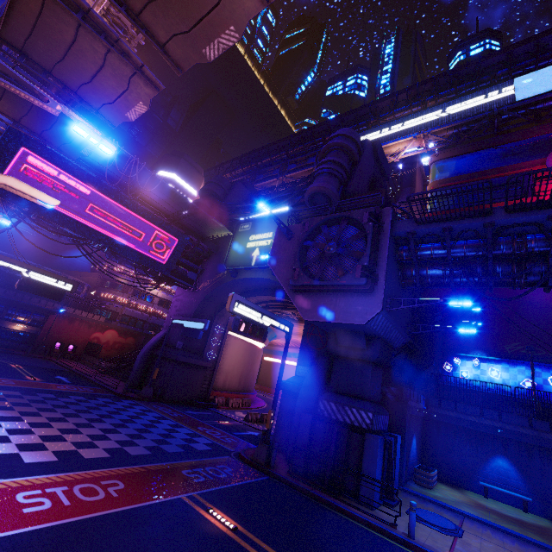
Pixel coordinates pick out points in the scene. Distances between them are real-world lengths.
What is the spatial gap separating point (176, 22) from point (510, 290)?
33004 millimetres

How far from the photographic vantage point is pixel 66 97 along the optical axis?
25734 mm

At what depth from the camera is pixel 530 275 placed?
11961mm

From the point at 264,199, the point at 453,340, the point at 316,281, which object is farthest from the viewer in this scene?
the point at 453,340

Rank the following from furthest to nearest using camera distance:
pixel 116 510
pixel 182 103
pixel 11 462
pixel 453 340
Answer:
pixel 182 103 → pixel 453 340 → pixel 11 462 → pixel 116 510

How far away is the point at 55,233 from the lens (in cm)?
2009

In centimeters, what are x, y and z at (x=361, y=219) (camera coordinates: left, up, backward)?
(-422, 278, -1358)

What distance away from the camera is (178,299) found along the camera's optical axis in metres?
30.7

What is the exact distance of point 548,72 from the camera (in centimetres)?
3148

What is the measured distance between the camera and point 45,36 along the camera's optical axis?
29.4ft

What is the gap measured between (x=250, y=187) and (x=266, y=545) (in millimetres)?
35920

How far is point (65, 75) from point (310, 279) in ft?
41.7

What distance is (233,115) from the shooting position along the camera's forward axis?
262 ft

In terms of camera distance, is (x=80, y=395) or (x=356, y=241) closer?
(x=356, y=241)

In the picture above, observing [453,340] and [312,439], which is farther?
[453,340]

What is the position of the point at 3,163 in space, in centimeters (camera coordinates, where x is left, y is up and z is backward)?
(1708, 704, -1727)

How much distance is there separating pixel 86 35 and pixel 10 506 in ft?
43.8

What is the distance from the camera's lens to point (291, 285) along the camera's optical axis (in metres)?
14.5

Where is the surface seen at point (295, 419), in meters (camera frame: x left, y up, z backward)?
(-1.11, -8.25, -15.85)

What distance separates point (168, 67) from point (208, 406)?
82.7 meters

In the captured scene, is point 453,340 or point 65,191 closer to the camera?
point 65,191

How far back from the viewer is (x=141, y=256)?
80.2 feet

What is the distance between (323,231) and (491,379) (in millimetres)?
22247
